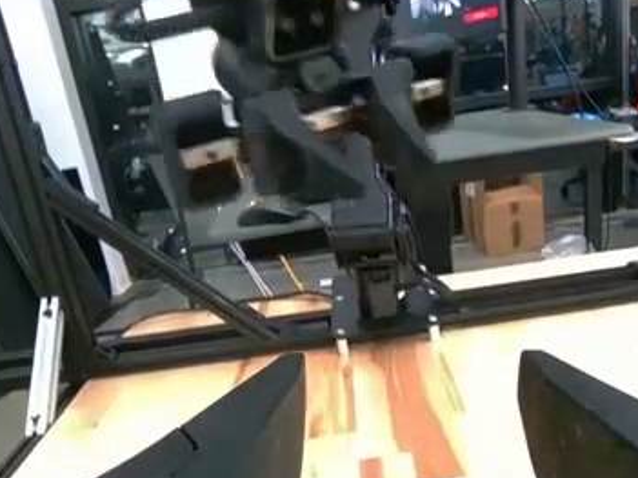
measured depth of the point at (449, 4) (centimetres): 117.5
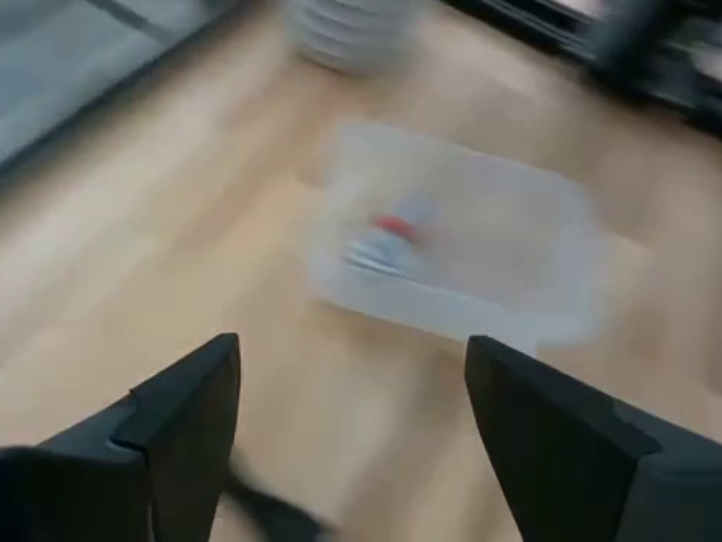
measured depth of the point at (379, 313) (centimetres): 35.7
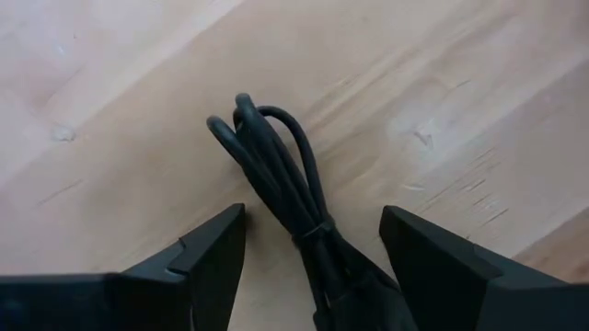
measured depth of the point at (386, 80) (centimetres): 10.0
